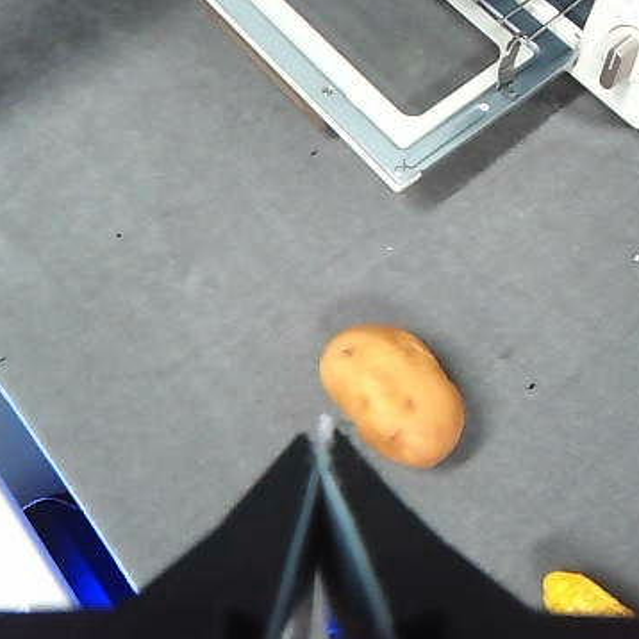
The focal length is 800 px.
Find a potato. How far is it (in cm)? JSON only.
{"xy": [382, 375], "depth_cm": 44.1}
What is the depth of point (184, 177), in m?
0.549
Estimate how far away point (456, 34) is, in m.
0.596
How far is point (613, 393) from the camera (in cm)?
49.1
